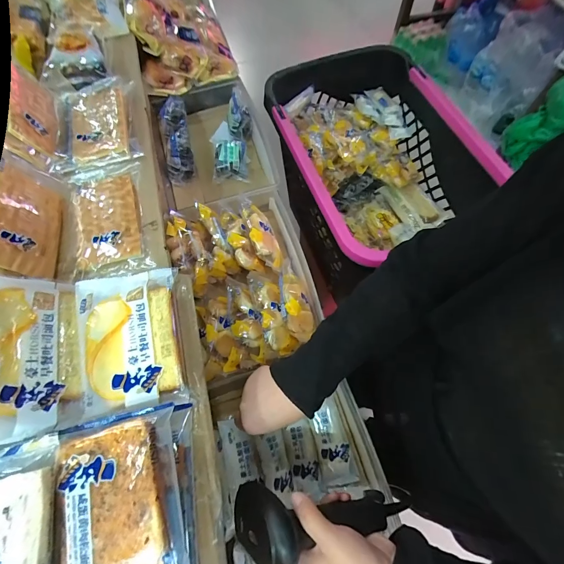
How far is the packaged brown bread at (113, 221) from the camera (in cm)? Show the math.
Edge pixels: (107, 168), (107, 275)
Actual size ~ 13.2 cm
Size in the image = 275 - 168 = 107 px
Focal length ~ 310 px
Distance from the camera = focal length * actual size / size in the image = 310 * 13.2 / 107 = 38.2 cm
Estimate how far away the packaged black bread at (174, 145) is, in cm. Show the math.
Edge pixels: (168, 97), (183, 183)
Actual size ~ 17.8 cm
Size in the image = sqrt((183 - 168)**2 + (183 - 97)**2) = 87 px
Distance from the camera = focal length * actual size / size in the image = 310 * 17.8 / 87 = 63.4 cm
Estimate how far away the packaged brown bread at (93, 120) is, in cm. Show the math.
Edge pixels: (99, 80), (99, 168)
Actual size ~ 12.4 cm
Size in the image = 168 - 80 = 88 px
Distance from the camera = focal length * actual size / size in the image = 310 * 12.4 / 88 = 43.7 cm
